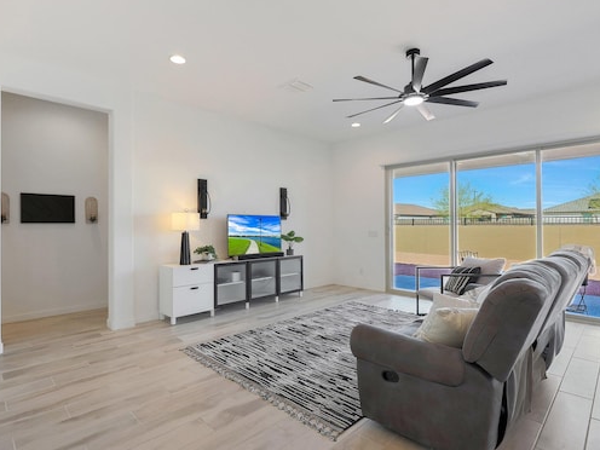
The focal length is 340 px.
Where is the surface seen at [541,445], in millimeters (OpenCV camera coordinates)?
(1384, 1269, 1977)

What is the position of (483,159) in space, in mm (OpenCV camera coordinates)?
(2909, -1049, 5449)

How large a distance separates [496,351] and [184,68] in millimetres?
3860

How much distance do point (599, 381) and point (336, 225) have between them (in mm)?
4882

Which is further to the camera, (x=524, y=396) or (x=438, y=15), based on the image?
(x=438, y=15)

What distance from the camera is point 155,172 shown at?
4.59 metres

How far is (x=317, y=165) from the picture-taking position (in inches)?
275

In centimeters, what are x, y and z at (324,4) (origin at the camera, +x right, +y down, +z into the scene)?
(19, -175, 269)

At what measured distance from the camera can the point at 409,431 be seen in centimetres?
196

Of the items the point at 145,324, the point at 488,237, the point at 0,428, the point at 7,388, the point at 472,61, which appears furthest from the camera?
the point at 488,237

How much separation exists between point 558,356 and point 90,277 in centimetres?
606

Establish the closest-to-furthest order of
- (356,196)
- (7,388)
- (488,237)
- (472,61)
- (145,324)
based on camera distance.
(7,388) < (472,61) < (145,324) < (488,237) < (356,196)

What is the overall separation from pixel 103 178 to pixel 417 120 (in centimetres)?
523

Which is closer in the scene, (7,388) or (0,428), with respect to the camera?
(0,428)

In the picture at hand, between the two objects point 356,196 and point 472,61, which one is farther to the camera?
point 356,196

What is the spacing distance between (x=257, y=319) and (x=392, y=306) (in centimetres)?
213

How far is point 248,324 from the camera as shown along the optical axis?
14.1 ft

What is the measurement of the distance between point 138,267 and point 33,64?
253 cm

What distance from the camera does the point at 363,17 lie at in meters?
2.86

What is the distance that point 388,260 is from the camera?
637 cm

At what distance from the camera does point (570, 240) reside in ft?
15.3

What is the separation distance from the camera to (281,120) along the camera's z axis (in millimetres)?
5683

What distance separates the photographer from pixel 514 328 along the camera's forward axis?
1612 mm
